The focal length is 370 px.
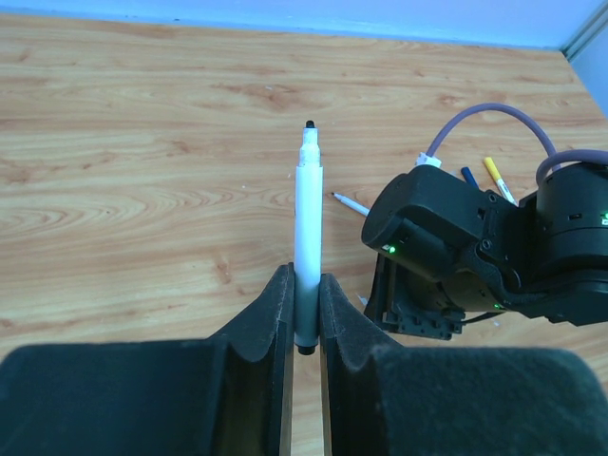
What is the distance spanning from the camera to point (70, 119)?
466 millimetres

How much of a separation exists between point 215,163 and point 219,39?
0.244 m

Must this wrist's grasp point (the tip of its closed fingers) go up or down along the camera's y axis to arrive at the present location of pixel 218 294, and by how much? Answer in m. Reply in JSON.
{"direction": "down", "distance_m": 0.051}

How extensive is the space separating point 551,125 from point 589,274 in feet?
2.057

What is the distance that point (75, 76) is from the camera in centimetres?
49.7

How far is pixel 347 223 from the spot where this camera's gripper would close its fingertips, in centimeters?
34.3

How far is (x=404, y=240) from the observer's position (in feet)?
0.780

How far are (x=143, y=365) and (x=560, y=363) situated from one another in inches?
1.46

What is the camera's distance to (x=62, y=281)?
379 millimetres

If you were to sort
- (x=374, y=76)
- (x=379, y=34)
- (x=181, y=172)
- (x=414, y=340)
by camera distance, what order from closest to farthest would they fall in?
1. (x=414, y=340)
2. (x=181, y=172)
3. (x=374, y=76)
4. (x=379, y=34)

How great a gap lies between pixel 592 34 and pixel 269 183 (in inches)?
32.59

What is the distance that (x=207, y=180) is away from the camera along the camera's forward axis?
0.471 m

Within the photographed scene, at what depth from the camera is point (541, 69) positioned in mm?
766

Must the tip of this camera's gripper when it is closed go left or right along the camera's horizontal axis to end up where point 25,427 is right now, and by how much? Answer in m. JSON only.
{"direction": "left", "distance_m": 0.022}

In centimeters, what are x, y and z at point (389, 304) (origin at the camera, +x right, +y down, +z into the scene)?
(7.3, 6.6, 33.6)

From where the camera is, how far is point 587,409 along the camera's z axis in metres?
0.030

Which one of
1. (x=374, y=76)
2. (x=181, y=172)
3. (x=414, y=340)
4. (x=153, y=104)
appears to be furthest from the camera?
(x=374, y=76)

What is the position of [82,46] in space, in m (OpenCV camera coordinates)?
(-0.325, -0.264, 0.522)

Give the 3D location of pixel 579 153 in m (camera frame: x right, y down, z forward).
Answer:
(0.162, -0.047, 0.221)

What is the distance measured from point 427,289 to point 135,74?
488 millimetres

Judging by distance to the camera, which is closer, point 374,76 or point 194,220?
point 194,220

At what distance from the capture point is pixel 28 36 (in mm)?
509

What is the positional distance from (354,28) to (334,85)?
160 mm

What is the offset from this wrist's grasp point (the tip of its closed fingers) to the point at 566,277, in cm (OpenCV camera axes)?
(13.7, 0.6, 4.5)

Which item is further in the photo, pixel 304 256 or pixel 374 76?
pixel 374 76

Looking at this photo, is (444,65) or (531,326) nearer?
(531,326)

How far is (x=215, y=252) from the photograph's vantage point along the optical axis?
431 millimetres
